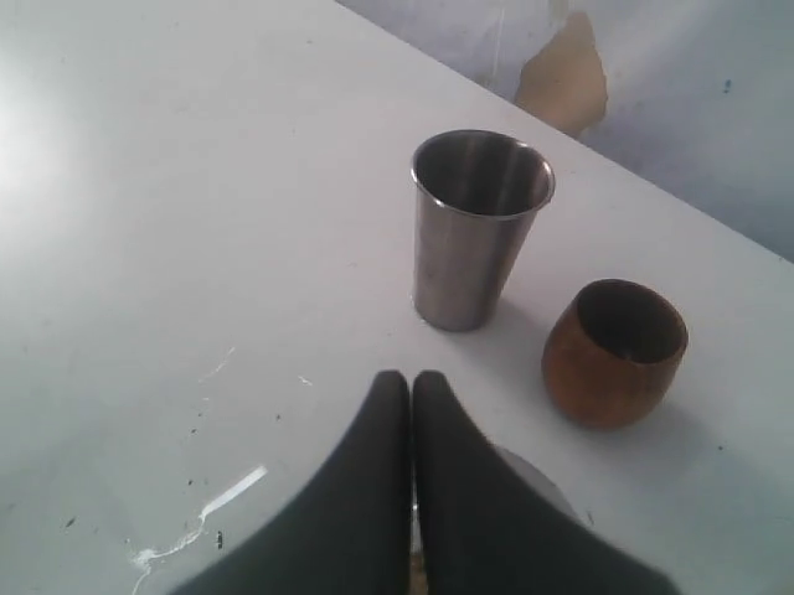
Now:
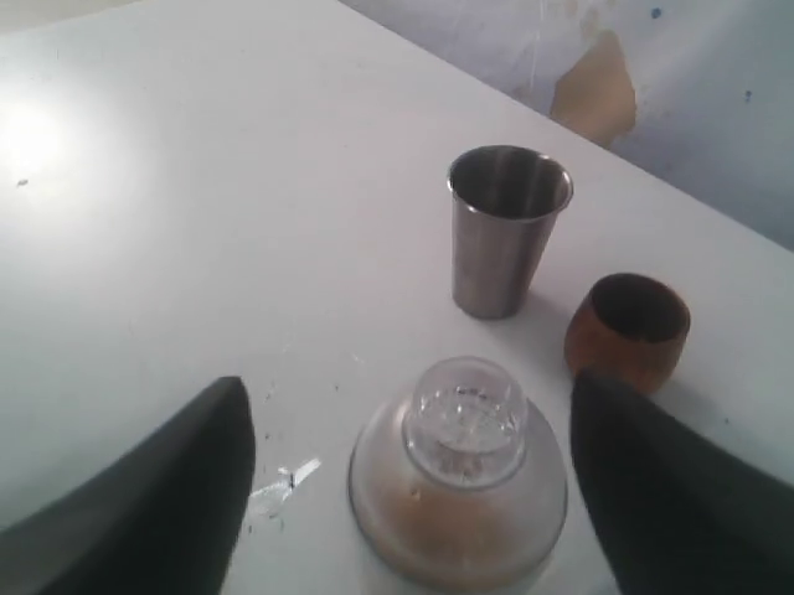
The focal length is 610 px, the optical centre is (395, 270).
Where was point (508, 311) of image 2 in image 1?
[476, 323]
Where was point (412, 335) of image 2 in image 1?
[367, 351]
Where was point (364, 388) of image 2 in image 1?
[309, 417]
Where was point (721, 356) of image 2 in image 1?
[711, 372]
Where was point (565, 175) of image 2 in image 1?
[545, 166]
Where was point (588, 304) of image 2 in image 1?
[572, 315]
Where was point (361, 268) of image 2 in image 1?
[307, 271]
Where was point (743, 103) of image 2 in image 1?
[726, 93]
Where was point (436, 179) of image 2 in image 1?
[392, 170]
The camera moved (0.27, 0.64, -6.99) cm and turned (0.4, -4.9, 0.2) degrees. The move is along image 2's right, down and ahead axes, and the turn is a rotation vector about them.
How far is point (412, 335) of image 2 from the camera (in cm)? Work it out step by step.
In image 1: (367, 351)
Lens distortion: small
Without the rotation = (367, 351) rotated by (-0.4, 4.9, -0.2) degrees = (419, 355)
Shift in y = 355 - 335 = 20 px
Pixels from centre = 355 - 270 = 85 px
Depth = (focal length · move down - pixels from centre · move ahead) / shift = (610 · 0.64 - 85 · (-6.99)) / 20 = (390.4 - (-594.15)) / 20 = 984.55 / 20 = 49.2 cm
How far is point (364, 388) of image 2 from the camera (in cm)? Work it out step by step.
In image 1: (309, 417)
Lens distortion: small
Without the rotation = (309, 417) rotated by (-0.4, 4.9, -0.2) degrees = (362, 420)
Shift in y = 420 - 388 = 32 px
Pixels from centre = 420 - 270 = 150 px
Depth = (focal length · move down - pixels from centre · move ahead) / shift = (610 · 0.64 - 150 · (-6.99)) / 32 = (390.4 - (-1048.5)) / 32 = 1438.9 / 32 = 45.0 cm
